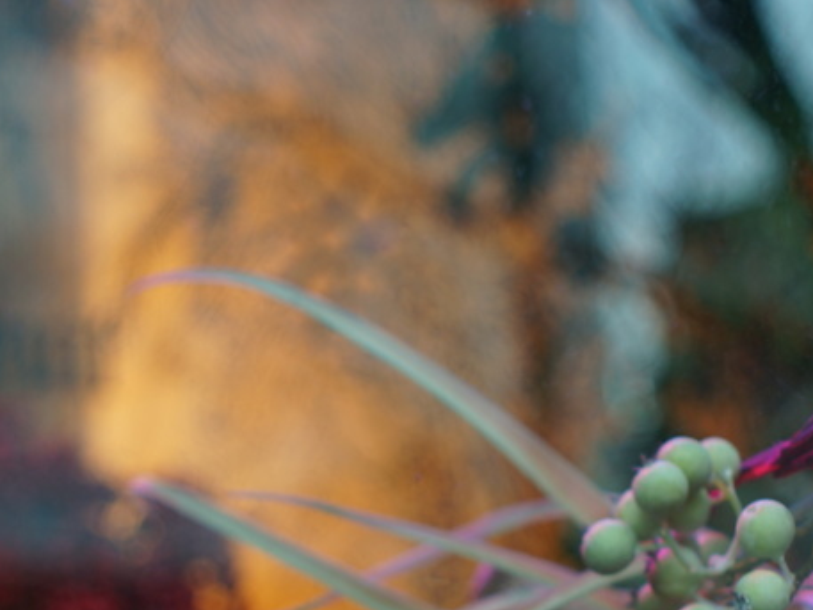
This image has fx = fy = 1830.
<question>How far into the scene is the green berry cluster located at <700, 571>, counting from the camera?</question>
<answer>49.8 cm.</answer>
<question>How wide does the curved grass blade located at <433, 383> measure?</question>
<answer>0.8 cm.</answer>
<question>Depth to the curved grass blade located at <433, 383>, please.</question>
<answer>58.4 cm.</answer>
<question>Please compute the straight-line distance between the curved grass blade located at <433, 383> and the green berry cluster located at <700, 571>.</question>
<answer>12.6 cm.</answer>
